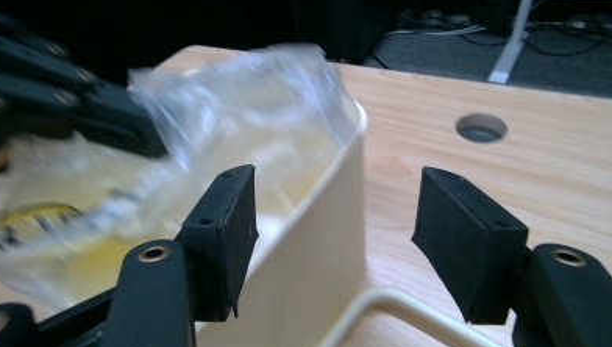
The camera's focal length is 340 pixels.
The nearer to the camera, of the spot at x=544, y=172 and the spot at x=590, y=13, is the spot at x=544, y=172.
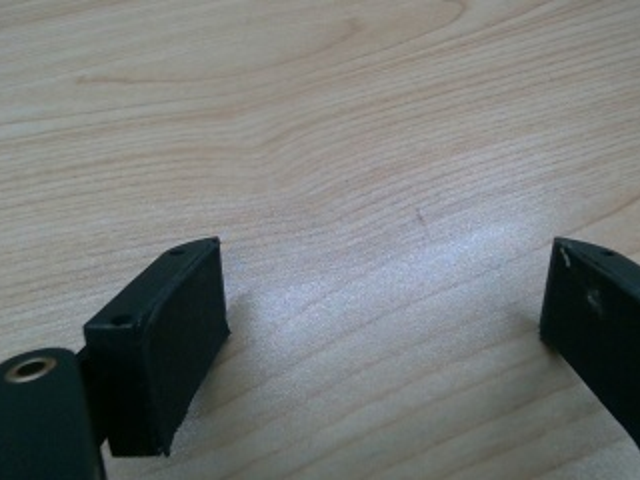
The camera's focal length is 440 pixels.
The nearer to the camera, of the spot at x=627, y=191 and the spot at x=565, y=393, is the spot at x=565, y=393.
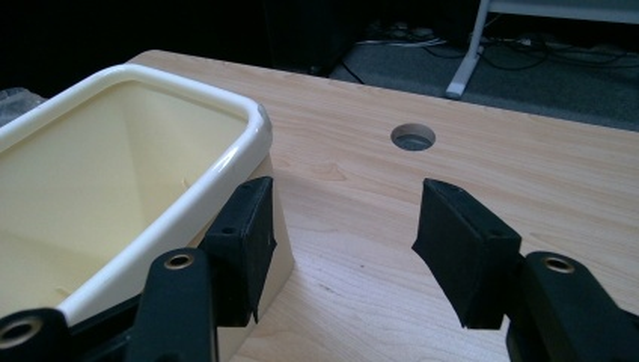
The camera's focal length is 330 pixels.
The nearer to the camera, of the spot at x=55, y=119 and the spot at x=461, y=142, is the spot at x=55, y=119.
